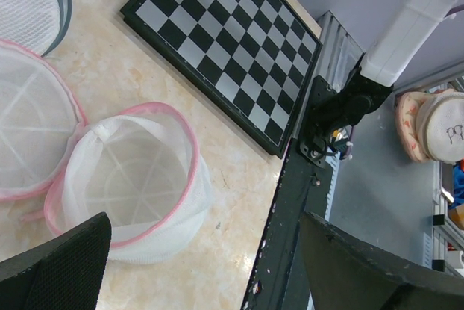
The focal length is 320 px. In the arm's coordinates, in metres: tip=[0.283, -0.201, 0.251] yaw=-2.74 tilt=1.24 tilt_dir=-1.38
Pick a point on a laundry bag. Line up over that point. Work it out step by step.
Laundry bag: at (135, 177)
Spot straight below the gripper: (88, 254)
Error right in the picture ≈ 0.044 m
Error up in the picture ≈ 0.093 m
Picture right, in the arm's axes = (cos(yaw), sin(yaw)) = (cos(-2.74), sin(-2.74)) = (-0.920, -0.391)
Picture up, in the arm's axes = (-sin(yaw), cos(yaw)) = (0.391, -0.920)
Move = error right × picture right + error up × picture up = 0.044 × (-0.920, -0.391) + 0.093 × (0.391, -0.920) = (-0.004, -0.103) m
Target = tip + move = (0.283, -0.201) + (-0.004, -0.103) = (0.279, -0.304) m
Length of the move = √((-0.004)² + (-0.103)²) = 0.103 m
Already lined up (within 0.02 m)? 0.103 ≥ 0.02, so no
